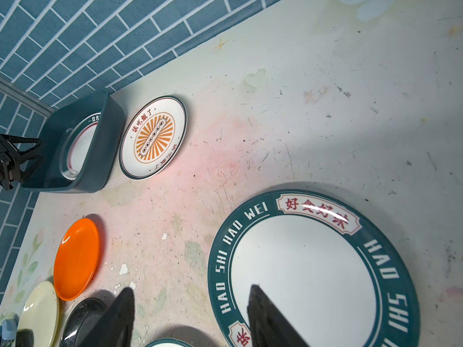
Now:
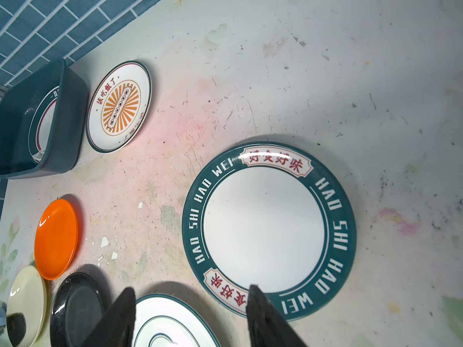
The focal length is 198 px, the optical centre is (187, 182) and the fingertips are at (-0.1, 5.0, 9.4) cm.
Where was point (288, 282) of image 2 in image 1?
out of view
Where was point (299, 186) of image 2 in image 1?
[344, 245]
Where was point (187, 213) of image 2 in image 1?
[215, 254]
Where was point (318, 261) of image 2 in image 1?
[369, 338]
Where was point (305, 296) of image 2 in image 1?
out of view
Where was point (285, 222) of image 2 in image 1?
[327, 283]
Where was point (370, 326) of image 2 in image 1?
out of view
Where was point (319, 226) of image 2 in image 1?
[370, 296]
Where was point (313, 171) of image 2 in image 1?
[361, 230]
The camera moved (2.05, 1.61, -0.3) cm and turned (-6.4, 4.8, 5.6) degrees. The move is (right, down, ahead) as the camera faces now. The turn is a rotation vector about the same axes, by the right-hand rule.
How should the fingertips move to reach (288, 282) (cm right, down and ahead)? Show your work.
Match in image 1: out of view, so can't triangulate
Estimated depth ≈ 20.5 cm
Right of the camera ≈ 10.5 cm
Down from the camera ≈ 9.7 cm
From the fingertips = (right, down, depth) - fingertips = (10.5, 9.7, 20.5) - (-0.1, 5.0, 9.4) = (10.6, 4.7, 11.1) cm
Between the fingers? no
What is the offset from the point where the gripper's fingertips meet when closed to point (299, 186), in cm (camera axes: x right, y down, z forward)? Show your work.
Match in image 1: (344, 245)
Lens distortion: small
Corrected for the turn = (344, 245) rotated by (6.4, -4.8, -5.6) degrees = (319, 205)
Disparity in x = 319 - 299 = 20 px
Pixels from centre = 319 - 187 = 132 px
Depth = (focal length * move right - pixels from centre * move ahead) / disparity = (198 * 2.05 - 132 * (-0.3)) / 20 = (405.9 - (-39.6)) / 20 = 445.5 / 20 = 22.3 cm
Right of the camera = (x - centre x) * depth / focal length = (299 - 187) * 22.3 / 198 = 12.6 cm
Down from the camera = (y - centre y) * depth / focal length = (186 - 182) * 22.3 / 198 = 0.5 cm
From the fingertips = (right, down, depth) - fingertips = (12.6, 0.5, 22.3) - (-0.1, 5.0, 9.4) = (12.7, -4.5, 12.9) cm
Between the fingers? no
